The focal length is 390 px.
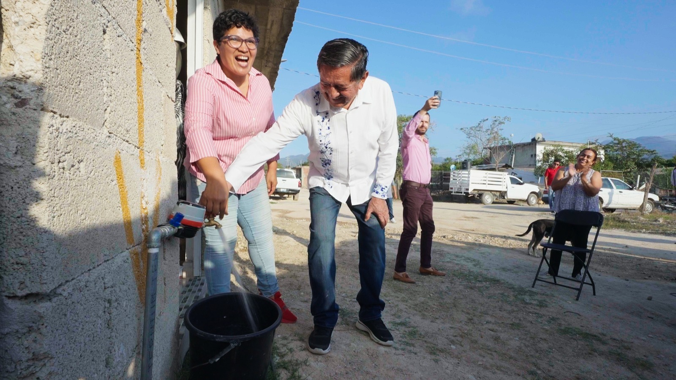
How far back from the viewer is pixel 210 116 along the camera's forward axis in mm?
2064

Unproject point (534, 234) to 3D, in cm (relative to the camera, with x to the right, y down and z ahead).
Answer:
(308, 69, 613)

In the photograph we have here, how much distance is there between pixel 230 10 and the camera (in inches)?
87.4

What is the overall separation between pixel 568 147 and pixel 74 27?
47.1 meters

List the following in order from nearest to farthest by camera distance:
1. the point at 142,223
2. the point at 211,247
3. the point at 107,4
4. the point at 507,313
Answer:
the point at 107,4 → the point at 142,223 → the point at 211,247 → the point at 507,313

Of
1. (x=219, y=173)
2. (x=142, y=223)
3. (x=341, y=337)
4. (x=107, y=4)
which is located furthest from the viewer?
(x=341, y=337)

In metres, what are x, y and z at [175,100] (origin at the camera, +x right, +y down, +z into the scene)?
(-0.97, -0.54, 2.35)

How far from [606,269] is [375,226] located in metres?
4.85

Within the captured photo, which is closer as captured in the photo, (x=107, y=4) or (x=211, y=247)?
(x=107, y=4)

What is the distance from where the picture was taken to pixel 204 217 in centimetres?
165

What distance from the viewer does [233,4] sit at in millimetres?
5426

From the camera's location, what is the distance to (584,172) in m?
4.63

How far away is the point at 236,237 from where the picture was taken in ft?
7.64

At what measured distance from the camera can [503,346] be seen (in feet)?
9.08

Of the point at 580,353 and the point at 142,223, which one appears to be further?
the point at 580,353

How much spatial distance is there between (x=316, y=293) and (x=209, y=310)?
75 centimetres

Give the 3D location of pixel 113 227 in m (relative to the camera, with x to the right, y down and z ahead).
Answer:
(-0.66, 0.11, 1.14)

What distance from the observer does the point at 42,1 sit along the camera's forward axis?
0.77 m

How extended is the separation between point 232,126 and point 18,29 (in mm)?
1446

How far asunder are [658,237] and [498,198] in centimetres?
1228

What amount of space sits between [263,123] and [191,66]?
1.37m

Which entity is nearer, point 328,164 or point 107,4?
point 107,4

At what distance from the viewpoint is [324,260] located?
2.46 metres
